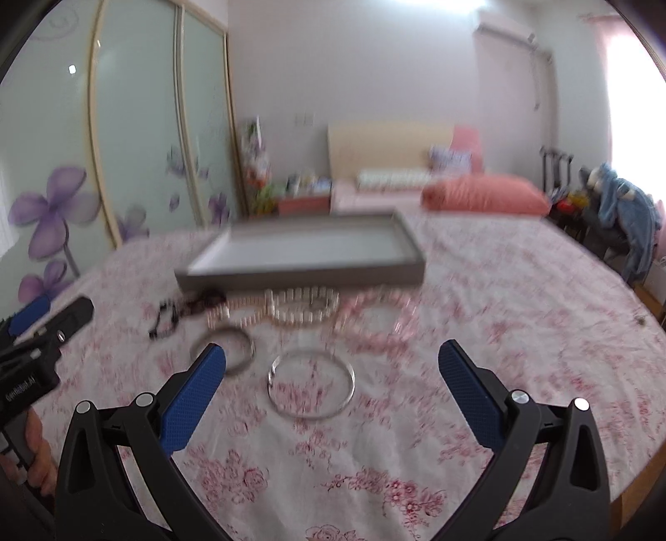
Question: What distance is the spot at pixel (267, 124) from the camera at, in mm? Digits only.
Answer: 2058

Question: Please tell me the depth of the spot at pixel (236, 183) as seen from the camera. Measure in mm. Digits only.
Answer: 2193

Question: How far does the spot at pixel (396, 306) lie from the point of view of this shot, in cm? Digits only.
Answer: 26.6

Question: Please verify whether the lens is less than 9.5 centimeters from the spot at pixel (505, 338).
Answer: no

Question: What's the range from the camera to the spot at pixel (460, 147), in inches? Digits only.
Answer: 79.2

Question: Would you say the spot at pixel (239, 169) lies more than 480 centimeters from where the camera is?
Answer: no

